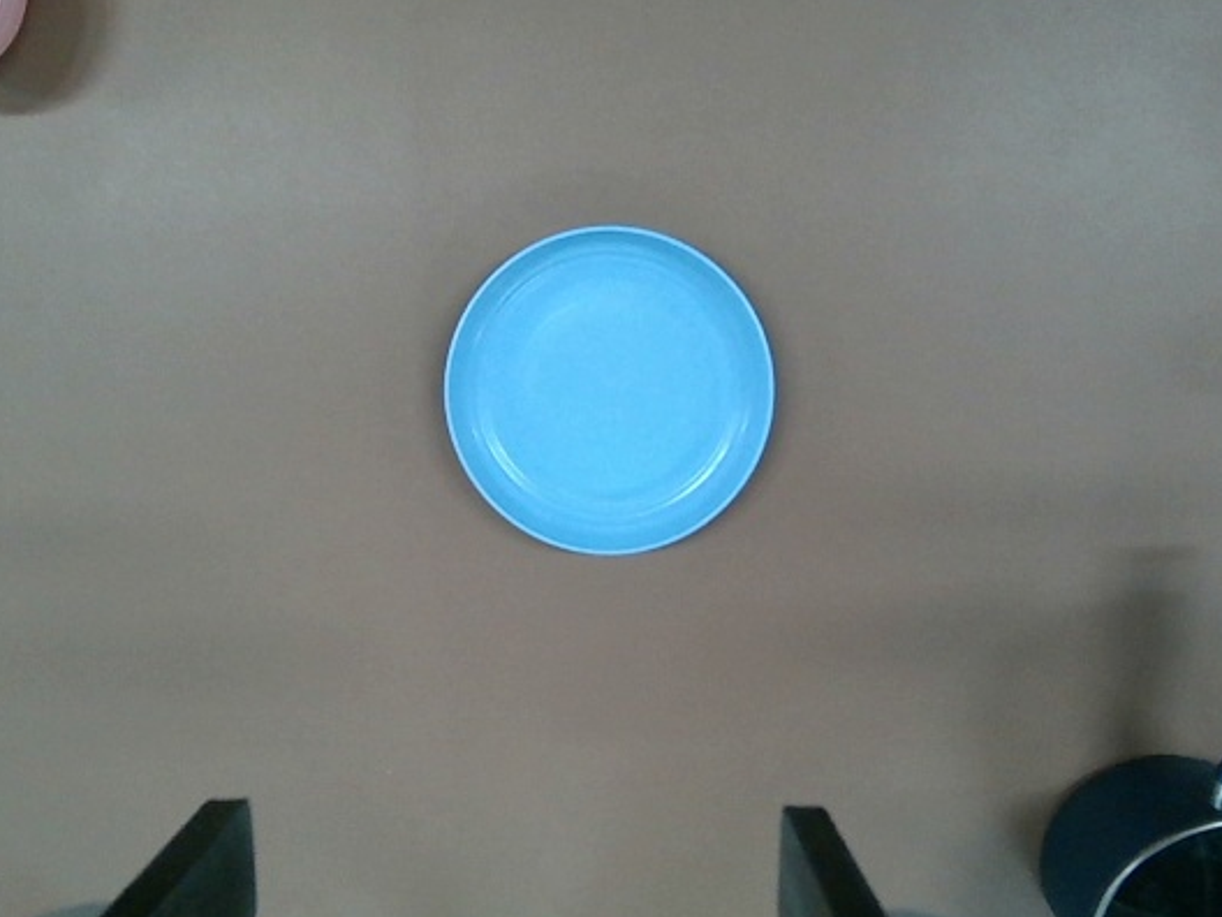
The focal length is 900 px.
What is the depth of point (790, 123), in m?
0.526
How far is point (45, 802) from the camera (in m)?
0.651
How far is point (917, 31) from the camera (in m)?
0.512
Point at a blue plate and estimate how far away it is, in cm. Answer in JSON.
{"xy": [612, 369], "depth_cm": 55.6}
